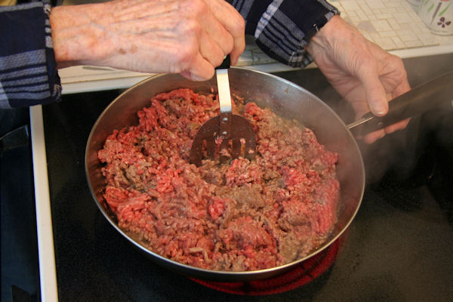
1. How far does the pan handle at (408,105) lie from the point of view of this shot? (in inches)
About 23.0 in.
2. Whats the length of the browned ground beef at (218,193)
(in inches)
Around 9.9 in, longest side.
3. For a two-finger grasp, how wide is the pan handle at (408,105)? (in inches)
Around 1.0 in across.
4. Can you estimate how far the slotted spatula at (223,129) is from the pan handle at (408,105)? (in inches)
roughly 7.8 in
